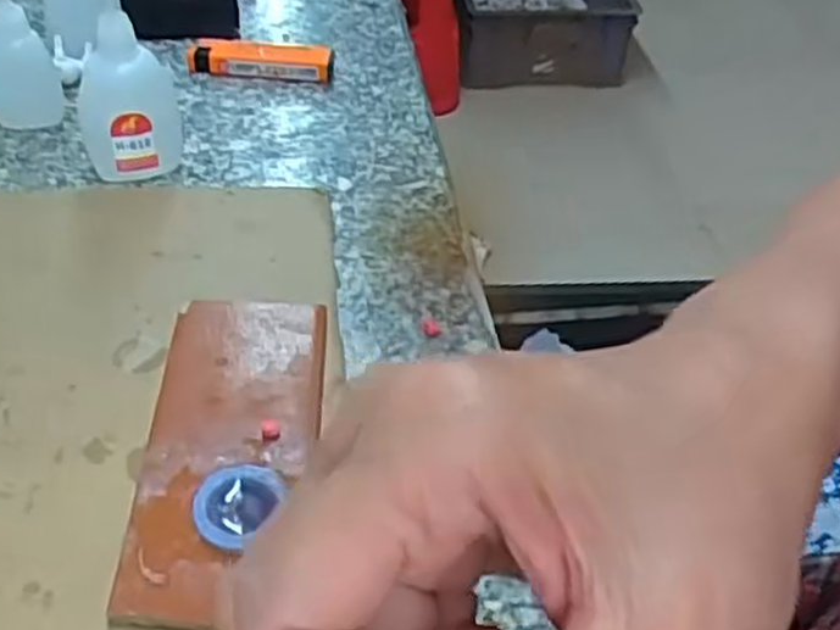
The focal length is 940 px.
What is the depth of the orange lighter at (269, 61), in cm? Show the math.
Edge pixels: (187, 54), (333, 66)
Actual size ≈ 8.2 cm
Apparent size = √((333 - 187)² + (66 - 54)²) = 146 px
Depth = focal length × actual size / apparent size = 940 × 8.2 / 146 = 52.8 cm
